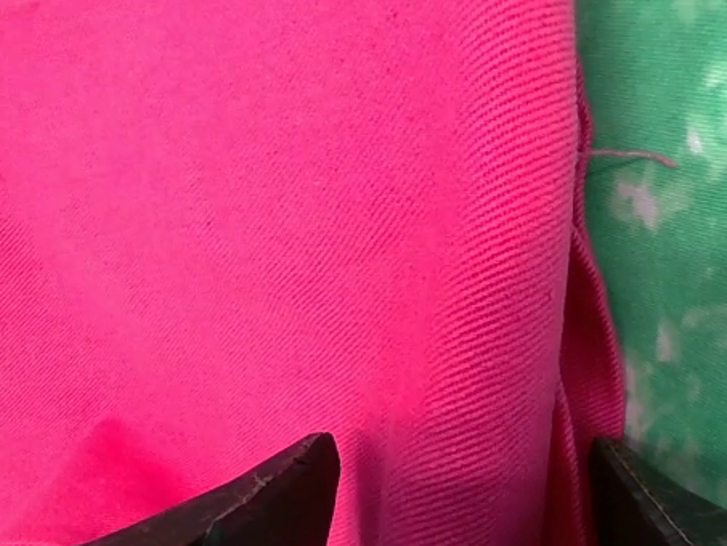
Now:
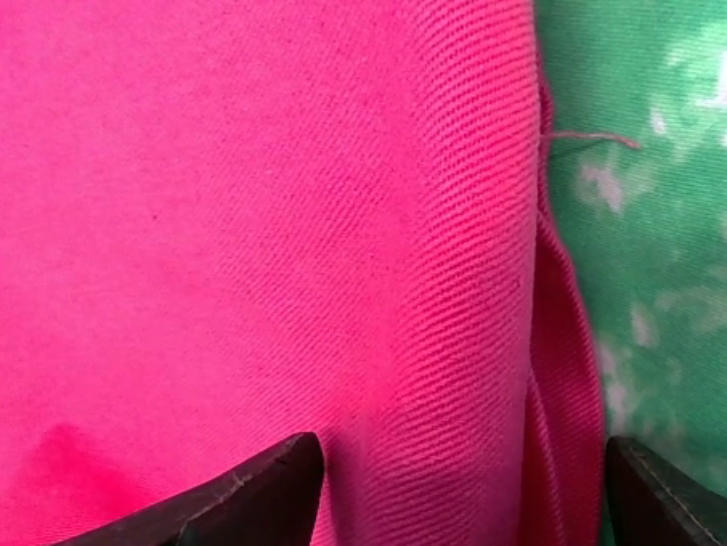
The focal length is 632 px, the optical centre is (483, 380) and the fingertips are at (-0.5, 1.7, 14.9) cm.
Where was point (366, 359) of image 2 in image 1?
[400, 364]
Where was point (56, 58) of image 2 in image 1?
[128, 74]
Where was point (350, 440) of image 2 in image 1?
[378, 443]
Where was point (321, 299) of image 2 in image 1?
[361, 306]
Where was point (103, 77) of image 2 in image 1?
[168, 92]
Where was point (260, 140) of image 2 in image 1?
[310, 153]
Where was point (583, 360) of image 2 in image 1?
[605, 374]
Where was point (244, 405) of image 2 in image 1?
[283, 406]
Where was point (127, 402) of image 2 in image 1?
[174, 399]
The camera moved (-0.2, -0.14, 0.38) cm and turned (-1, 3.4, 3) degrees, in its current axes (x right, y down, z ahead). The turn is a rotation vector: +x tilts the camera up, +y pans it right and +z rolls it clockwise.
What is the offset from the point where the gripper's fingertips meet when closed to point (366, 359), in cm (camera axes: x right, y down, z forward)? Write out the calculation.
Same point in image 1: (400, 364)
Lens distortion: small
With the camera's turn undone = (400, 364) rotated by (1, -3.4, -3) degrees = (360, 358)
Disparity in x = 360 - 366 = -6 px, too small to triangulate
Estimated depth ≈ 12.8 cm
Right of the camera = (x - centre x) · depth / focal length = (366 - 483) · 12.8 / 632 = -2.4 cm
Down from the camera = (y - centre y) · depth / focal length = (359 - 380) · 12.8 / 632 = -0.4 cm
From the fingertips = (right, down, depth) - fingertips = (-2.4, -0.4, 12.8) - (-0.5, 1.7, 14.9) = (-1.9, -2.1, -2.1) cm
Between the fingers? no
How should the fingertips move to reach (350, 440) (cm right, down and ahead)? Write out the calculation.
Same point in image 1: (378, 443)
Lens distortion: small
With the camera's turn undone = (378, 443) rotated by (1, -3.4, -3) degrees = (342, 439)
Disparity in x = 342 - 350 = -8 px, too small to triangulate
Estimated depth ≈ 13.2 cm
Right of the camera = (x - centre x) · depth / focal length = (350 - 483) · 13.2 / 632 = -2.8 cm
Down from the camera = (y - centre y) · depth / focal length = (440 - 380) · 13.2 / 632 = 1.3 cm
From the fingertips = (right, down, depth) - fingertips = (-2.8, 1.3, 13.2) - (-0.5, 1.7, 14.9) = (-2.3, -0.4, -1.7) cm
Between the fingers? maybe
